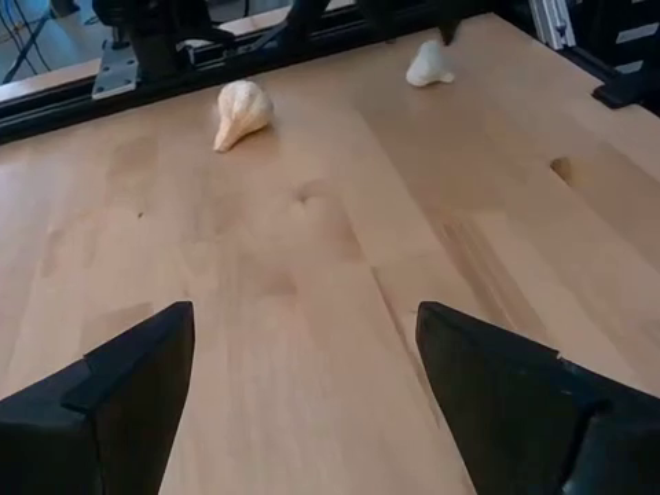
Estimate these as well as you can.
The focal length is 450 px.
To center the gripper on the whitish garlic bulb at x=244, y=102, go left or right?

In this image, the whitish garlic bulb at x=244, y=102 sits on the gripper's left.

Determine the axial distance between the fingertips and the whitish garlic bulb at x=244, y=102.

The forward distance from the fingertips along the gripper's pointing direction to the whitish garlic bulb at x=244, y=102 is 0.297 meters.

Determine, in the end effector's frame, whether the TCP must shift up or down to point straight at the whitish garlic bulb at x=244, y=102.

In the gripper frame, pointing straight at the whitish garlic bulb at x=244, y=102 requires the gripper to move up.

